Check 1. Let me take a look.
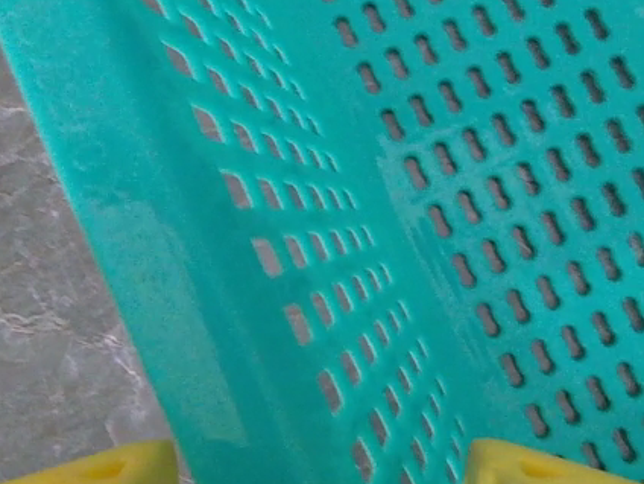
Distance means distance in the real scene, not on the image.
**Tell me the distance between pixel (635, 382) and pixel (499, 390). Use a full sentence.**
Pixel (499, 390) lies at a distance from pixel (635, 382) of about 3.7 centimetres.

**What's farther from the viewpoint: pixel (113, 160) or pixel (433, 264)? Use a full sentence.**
Of the two, pixel (113, 160) and pixel (433, 264), the farther is pixel (433, 264).

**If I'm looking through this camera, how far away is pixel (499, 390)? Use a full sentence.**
The image puts pixel (499, 390) at a depth of 16.3 centimetres.

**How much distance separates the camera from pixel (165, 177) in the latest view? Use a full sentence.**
The depth at pixel (165, 177) in the latest view is 6.7 centimetres.

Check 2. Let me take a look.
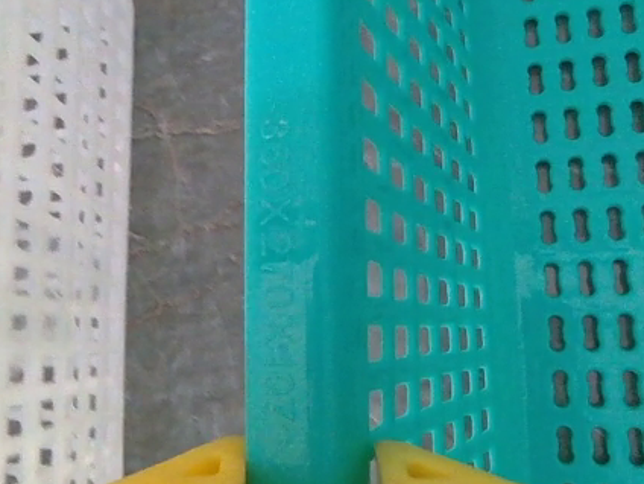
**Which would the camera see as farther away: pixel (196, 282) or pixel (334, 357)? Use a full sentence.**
Of pixel (196, 282) and pixel (334, 357), the one farther from the camera is pixel (196, 282).

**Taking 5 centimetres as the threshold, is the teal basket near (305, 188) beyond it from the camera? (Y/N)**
Y

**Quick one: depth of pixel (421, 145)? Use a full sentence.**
Pixel (421, 145) appears at a camera distance of 12.5 centimetres.

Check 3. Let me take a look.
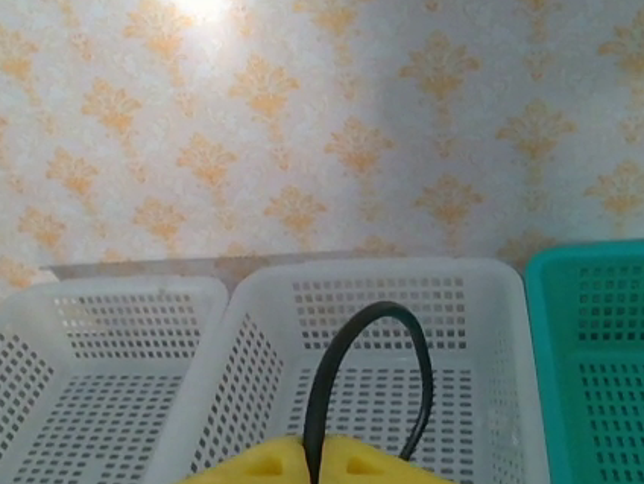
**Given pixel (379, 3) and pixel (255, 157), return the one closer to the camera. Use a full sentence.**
For pixel (379, 3) versus pixel (255, 157), closer to the camera is pixel (379, 3).

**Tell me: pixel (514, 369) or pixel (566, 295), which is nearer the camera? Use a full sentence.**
Between pixel (514, 369) and pixel (566, 295), the one more in the foreground is pixel (514, 369).

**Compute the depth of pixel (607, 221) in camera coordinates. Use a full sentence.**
Measured from the camera, pixel (607, 221) is 51.5 centimetres away.

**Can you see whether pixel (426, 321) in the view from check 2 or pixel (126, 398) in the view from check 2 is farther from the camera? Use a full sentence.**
Of pixel (426, 321) in the view from check 2 and pixel (126, 398) in the view from check 2, the one sitting further away is pixel (126, 398) in the view from check 2.

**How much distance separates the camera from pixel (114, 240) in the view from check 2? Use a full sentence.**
The camera's distance to pixel (114, 240) in the view from check 2 comes out to 20.2 centimetres.

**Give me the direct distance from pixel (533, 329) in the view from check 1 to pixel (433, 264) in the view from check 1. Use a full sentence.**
Going straight from pixel (533, 329) in the view from check 1 to pixel (433, 264) in the view from check 1 covers 3.3 centimetres.

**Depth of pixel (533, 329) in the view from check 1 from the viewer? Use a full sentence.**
The depth of pixel (533, 329) in the view from check 1 is 16.4 centimetres.

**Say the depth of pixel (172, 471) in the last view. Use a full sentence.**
The depth of pixel (172, 471) in the last view is 43.0 centimetres.

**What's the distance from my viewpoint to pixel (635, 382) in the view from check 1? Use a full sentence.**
The distance between the lens and pixel (635, 382) in the view from check 1 is 16.2 centimetres.

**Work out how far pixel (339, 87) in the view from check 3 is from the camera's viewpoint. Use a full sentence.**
Relative to the camera, pixel (339, 87) in the view from check 3 sits at a depth of 47.6 centimetres.

